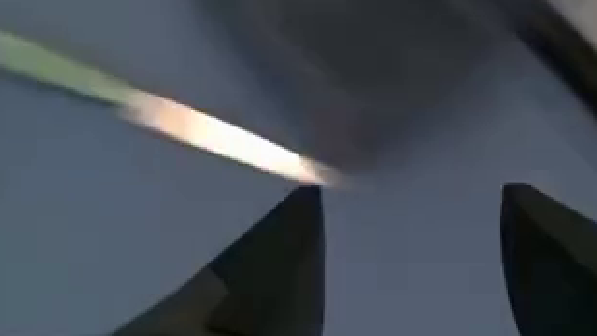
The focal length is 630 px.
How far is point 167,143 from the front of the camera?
0.34 meters

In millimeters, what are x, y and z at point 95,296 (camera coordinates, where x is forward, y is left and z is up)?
(302, 93, -59)

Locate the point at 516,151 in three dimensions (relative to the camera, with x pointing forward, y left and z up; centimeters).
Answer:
(33.2, -11.8, 0.9)

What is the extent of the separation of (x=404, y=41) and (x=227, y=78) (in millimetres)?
106

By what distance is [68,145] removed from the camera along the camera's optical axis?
0.34 meters

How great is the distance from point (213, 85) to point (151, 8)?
2.71 inches

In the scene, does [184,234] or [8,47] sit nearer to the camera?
[184,234]

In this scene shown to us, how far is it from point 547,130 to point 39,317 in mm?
272

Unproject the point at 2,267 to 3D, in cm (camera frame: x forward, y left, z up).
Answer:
(30.9, 13.8, -4.6)

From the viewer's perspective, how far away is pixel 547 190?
0.32 metres

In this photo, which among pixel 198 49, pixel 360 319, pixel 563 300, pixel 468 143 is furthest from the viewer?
pixel 198 49

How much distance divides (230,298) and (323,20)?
31.9cm

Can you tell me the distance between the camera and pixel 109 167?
0.33 metres

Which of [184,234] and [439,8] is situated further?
[439,8]

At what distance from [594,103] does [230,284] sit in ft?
1.06

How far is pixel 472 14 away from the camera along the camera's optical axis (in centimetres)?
36.9

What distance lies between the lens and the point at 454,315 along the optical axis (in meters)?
0.29

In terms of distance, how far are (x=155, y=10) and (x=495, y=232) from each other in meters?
0.23

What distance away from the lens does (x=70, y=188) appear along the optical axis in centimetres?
32.6

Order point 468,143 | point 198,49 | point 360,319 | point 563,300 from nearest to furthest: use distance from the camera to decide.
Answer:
point 563,300, point 360,319, point 468,143, point 198,49

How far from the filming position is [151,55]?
36.1 cm

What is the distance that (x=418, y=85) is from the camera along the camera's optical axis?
348 millimetres
